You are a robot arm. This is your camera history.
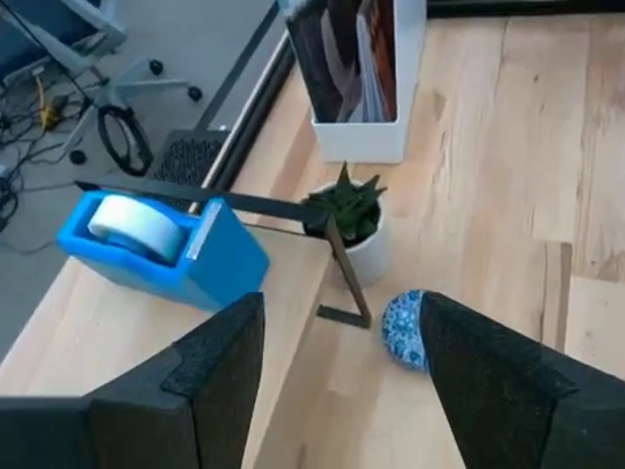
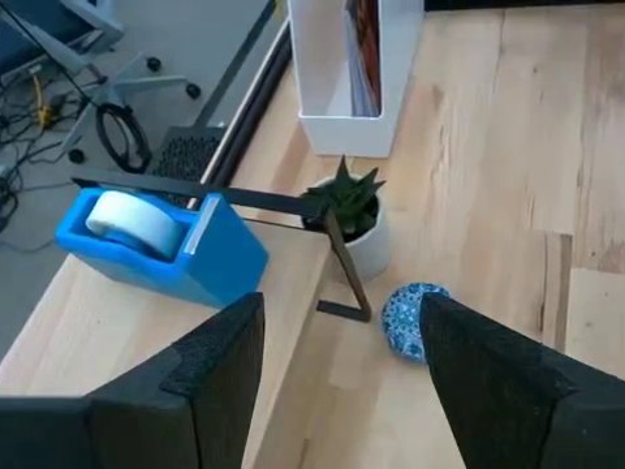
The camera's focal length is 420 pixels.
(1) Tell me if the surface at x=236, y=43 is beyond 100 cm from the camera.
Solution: yes
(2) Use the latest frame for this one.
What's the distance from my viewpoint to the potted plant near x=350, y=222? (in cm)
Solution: 34.0 cm
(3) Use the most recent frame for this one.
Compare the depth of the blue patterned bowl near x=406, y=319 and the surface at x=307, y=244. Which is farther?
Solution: the blue patterned bowl near x=406, y=319
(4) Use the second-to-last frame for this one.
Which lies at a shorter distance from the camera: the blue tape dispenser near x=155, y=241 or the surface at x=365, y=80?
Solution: the blue tape dispenser near x=155, y=241
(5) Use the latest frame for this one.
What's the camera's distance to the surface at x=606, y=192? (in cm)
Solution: 38.3 cm
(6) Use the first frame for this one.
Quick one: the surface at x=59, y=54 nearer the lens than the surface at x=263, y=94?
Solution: no
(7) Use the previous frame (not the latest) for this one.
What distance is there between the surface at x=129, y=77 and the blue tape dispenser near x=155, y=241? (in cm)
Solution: 219.7 cm
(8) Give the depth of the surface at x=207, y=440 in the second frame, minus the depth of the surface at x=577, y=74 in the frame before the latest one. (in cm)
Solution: -40.4 cm
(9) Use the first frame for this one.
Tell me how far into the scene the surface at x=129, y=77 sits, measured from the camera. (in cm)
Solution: 210.7 cm
